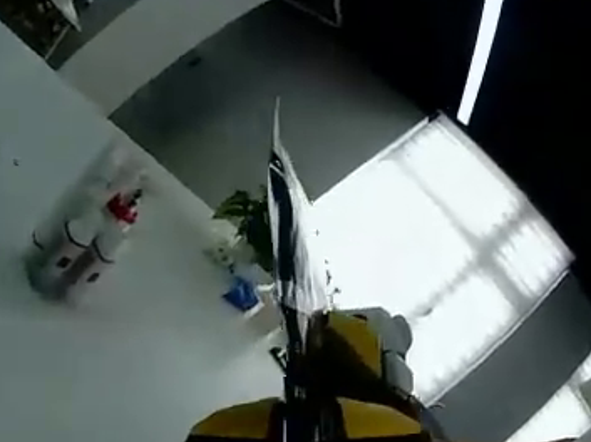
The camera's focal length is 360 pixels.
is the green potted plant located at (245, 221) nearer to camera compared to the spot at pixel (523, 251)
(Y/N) Y
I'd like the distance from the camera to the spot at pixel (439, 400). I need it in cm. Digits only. 209.5
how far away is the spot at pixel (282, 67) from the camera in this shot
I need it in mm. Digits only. 3142
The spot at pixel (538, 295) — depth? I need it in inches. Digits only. 86.2
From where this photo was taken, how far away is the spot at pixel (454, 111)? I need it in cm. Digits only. 271.8
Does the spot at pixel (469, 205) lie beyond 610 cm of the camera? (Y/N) N
